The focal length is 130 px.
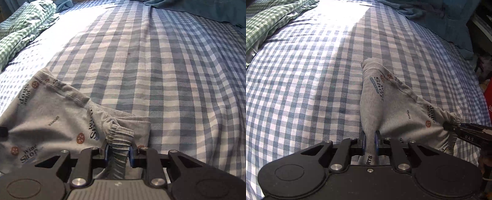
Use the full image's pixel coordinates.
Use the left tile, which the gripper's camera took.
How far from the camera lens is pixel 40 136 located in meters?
0.17

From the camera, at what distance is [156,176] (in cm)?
5.9

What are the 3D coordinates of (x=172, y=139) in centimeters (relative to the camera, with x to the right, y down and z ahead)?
(8.4, 6.6, 21.2)

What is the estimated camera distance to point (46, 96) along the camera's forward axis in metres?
0.20

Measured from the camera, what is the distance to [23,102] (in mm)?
185

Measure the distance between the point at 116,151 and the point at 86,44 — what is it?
0.39 metres

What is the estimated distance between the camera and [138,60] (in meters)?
0.34

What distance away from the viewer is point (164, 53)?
0.35 meters

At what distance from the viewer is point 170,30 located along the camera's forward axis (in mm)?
428

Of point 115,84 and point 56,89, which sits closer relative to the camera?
point 56,89

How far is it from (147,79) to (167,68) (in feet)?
0.21

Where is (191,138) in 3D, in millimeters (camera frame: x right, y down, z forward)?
(121, 65, 209)

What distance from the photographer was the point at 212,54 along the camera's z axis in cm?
31.9

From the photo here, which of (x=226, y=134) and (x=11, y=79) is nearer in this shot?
(x=226, y=134)

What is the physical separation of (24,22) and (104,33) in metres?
0.50

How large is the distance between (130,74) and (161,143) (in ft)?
0.56

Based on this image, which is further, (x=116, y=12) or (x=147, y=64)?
(x=116, y=12)
